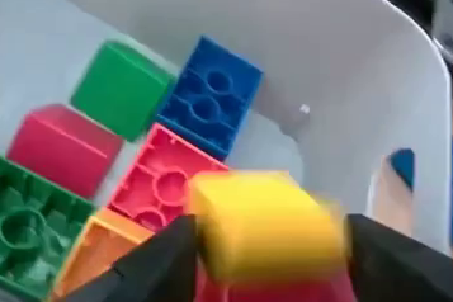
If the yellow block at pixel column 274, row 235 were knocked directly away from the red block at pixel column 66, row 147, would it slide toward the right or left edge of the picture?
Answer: right
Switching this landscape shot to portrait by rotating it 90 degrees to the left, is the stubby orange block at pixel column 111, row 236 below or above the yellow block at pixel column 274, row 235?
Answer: below
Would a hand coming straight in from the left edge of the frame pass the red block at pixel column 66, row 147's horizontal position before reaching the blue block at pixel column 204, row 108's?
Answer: yes
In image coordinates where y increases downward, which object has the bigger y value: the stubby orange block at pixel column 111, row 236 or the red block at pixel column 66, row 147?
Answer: the stubby orange block
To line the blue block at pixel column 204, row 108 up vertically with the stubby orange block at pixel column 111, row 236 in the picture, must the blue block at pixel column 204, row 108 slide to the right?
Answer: no
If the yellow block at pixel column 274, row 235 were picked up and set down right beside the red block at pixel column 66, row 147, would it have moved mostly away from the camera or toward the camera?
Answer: away from the camera
